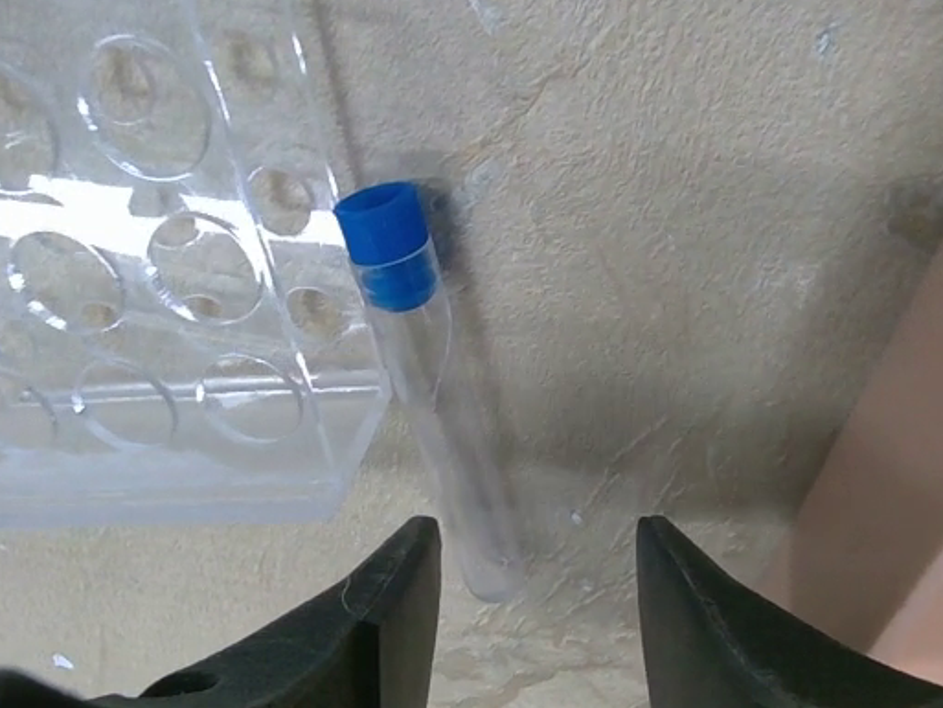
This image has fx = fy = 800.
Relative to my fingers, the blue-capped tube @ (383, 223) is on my left.
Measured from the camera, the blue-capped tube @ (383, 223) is 11 cm away.
